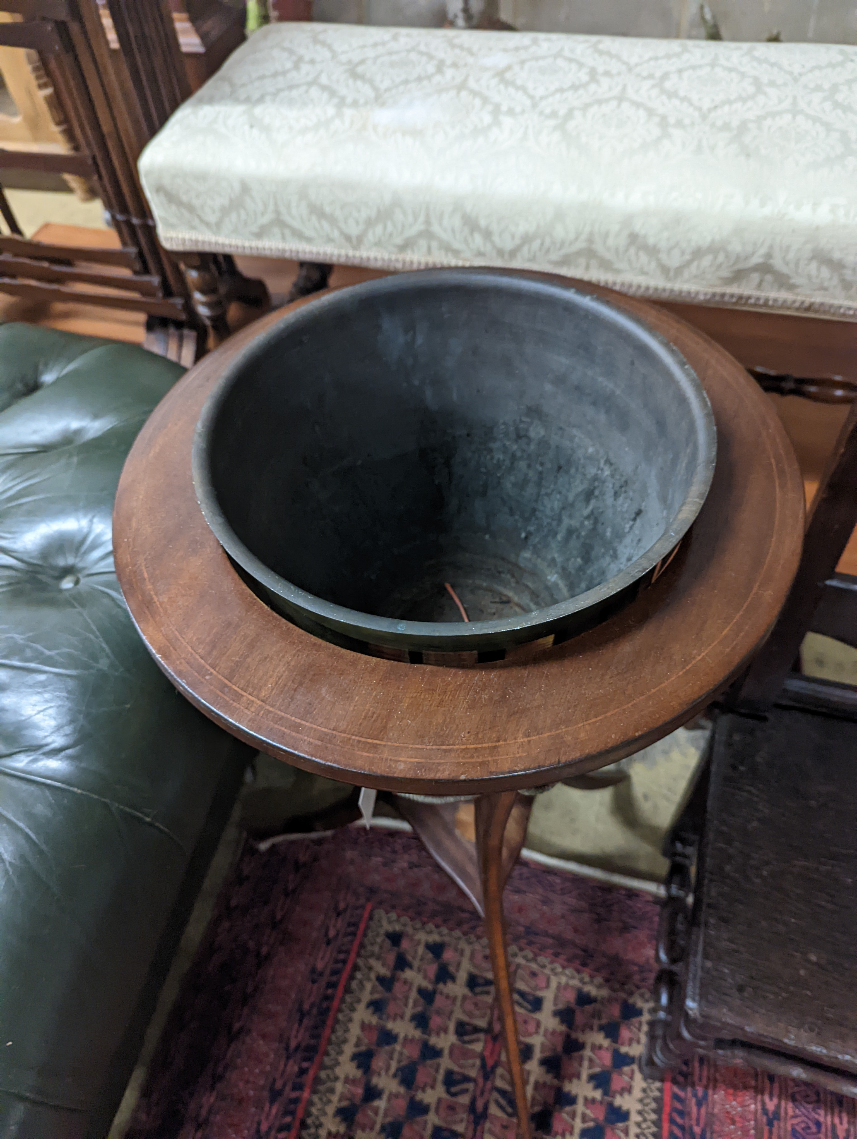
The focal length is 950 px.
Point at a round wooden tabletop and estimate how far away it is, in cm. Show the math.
Position in the image: (467, 701)
Opposite edges: (148, 644), (786, 592)
Apparent size = sqrt((786 - 148)^2 + (644 - 592)^2) = 640 px
True size: about 30.6 cm
Depth = focal length * true size / apparent size = 950 * 30.6 / 640 = 45.4 cm
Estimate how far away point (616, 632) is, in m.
0.46
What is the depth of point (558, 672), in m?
0.45
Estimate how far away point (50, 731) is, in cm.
57.7
